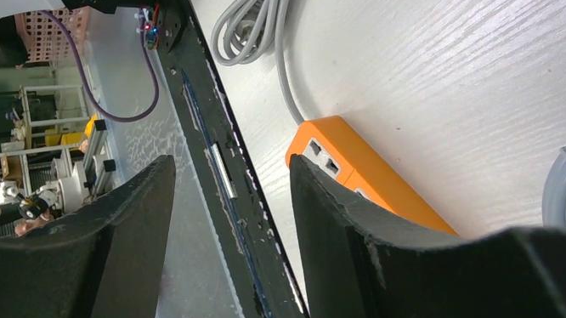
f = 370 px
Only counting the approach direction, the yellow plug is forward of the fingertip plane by 6.9 centimetres.
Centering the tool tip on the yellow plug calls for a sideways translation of 6.7 centimetres right.
